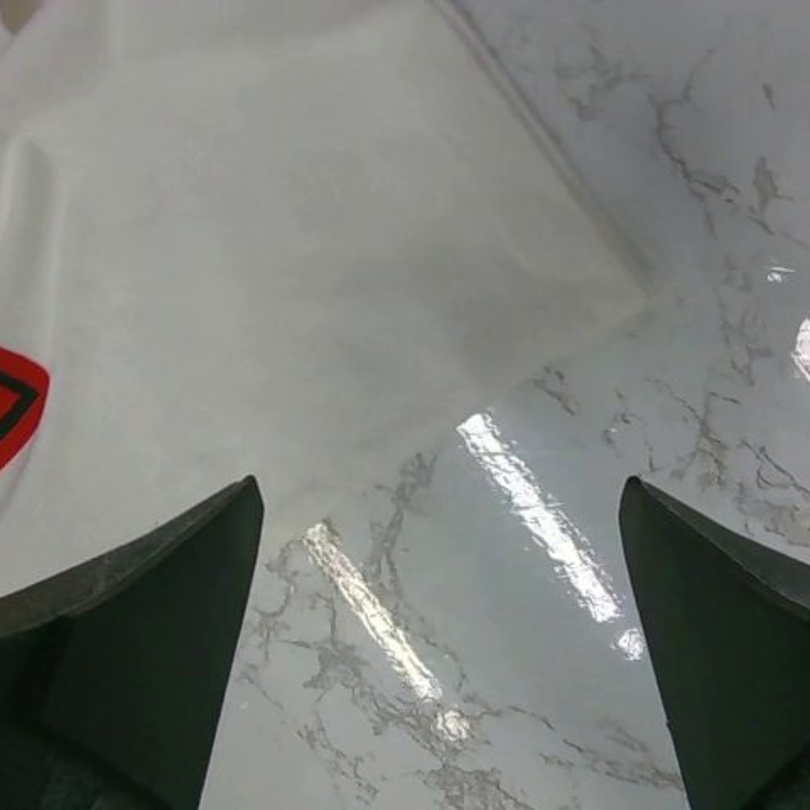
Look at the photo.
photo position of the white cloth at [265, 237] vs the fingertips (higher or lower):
higher
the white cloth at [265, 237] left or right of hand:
left
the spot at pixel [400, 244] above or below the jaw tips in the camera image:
above
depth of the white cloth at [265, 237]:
23 centimeters
